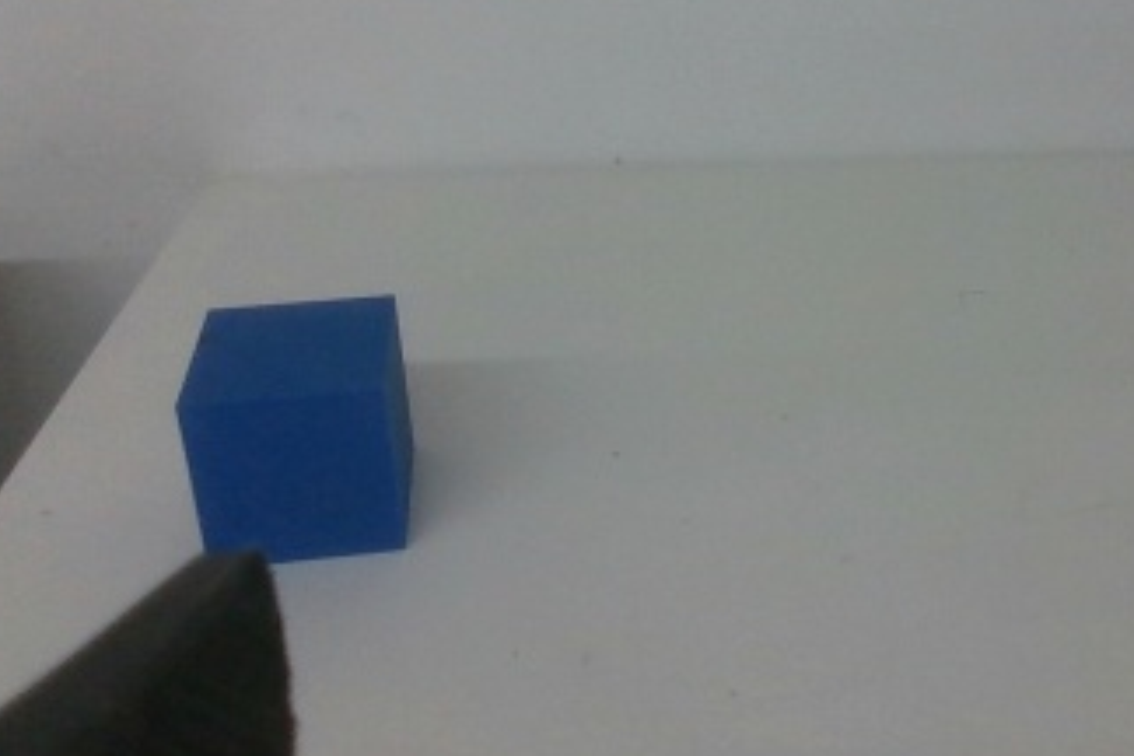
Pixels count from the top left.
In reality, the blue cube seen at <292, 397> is 5.5 cm wide.
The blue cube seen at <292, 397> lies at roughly 39.6 cm from the camera.
